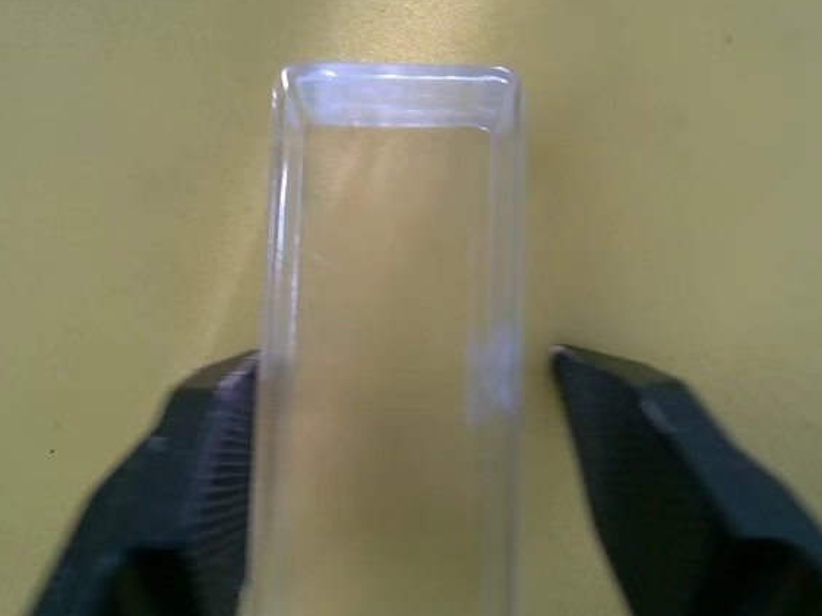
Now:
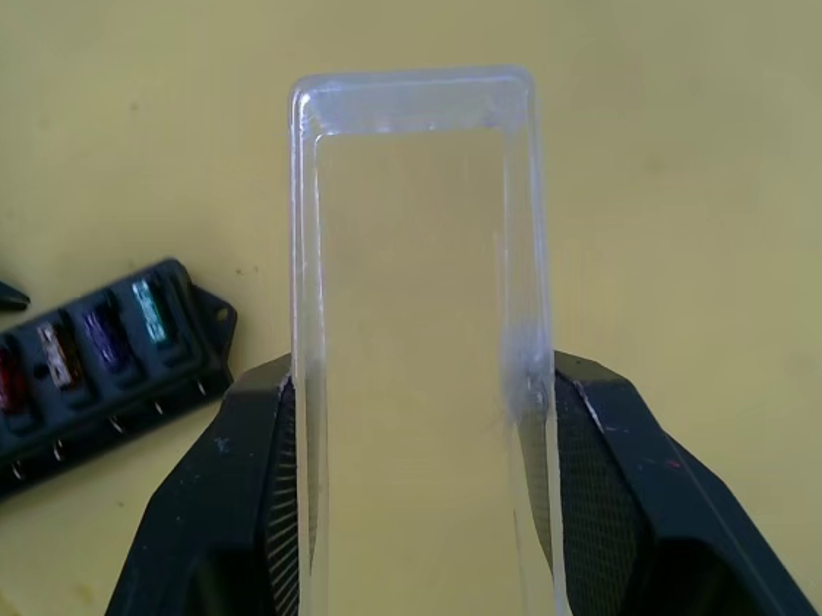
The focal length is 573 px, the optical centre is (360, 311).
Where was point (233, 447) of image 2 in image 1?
on the gripper
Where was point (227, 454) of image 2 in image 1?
on the gripper
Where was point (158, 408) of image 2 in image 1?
out of view
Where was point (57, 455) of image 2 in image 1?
out of view
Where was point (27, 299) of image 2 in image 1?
out of view
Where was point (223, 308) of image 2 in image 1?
out of view
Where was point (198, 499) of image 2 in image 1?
on the gripper
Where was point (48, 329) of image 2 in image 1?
out of view
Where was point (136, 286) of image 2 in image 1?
out of view
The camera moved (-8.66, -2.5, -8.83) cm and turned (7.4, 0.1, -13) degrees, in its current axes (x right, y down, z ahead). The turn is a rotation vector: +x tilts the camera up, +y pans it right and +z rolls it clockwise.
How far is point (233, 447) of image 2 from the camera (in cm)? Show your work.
Match in image 1: it moves with the camera, so can't triangulate
Depth by eye ≈ 6.8 cm
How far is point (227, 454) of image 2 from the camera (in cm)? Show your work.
Match in image 1: it moves with the camera, so can't triangulate
Depth by eye ≈ 6.7 cm
